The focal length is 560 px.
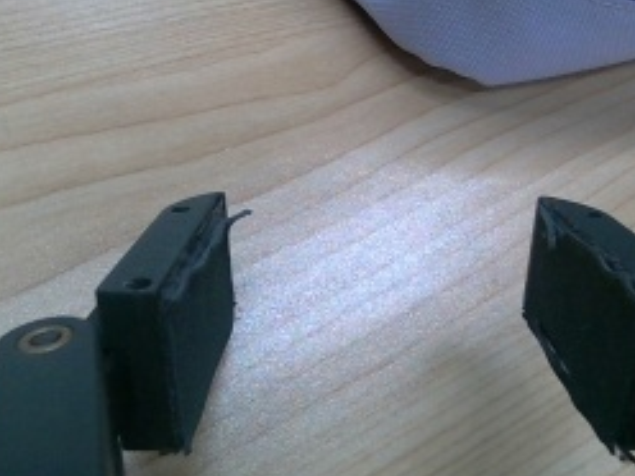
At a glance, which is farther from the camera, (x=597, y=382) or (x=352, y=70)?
(x=352, y=70)

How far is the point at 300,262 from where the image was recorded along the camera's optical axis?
115 mm

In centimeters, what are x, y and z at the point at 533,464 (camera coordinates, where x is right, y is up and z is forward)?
(4.1, -4.3, 10.2)

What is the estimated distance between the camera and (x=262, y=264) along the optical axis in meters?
0.113

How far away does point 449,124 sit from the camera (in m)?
0.143

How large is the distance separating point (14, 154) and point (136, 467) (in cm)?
6.7

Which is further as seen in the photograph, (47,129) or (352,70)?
(352,70)

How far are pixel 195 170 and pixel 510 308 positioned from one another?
0.245 ft

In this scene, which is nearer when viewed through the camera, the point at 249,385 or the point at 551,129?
the point at 249,385

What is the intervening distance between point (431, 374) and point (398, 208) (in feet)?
0.127

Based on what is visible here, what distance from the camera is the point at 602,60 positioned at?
0.485 feet

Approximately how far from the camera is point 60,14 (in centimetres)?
13.6

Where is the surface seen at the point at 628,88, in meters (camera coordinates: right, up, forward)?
(0.096, 0.046, 0.167)

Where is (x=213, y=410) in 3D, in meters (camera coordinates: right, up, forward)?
(-0.018, -0.030, 0.097)

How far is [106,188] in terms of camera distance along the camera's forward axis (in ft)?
0.377

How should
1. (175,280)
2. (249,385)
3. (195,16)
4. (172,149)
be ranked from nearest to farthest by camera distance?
(175,280) → (249,385) → (172,149) → (195,16)

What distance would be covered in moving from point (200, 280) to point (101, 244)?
0.039m

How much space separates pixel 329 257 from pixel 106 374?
0.057 metres

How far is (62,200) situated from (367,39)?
3.55 inches

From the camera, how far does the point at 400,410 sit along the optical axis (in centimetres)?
10.3

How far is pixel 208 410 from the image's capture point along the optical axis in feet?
0.319

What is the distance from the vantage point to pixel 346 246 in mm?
119

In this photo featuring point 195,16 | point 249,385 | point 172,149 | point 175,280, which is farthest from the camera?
point 195,16
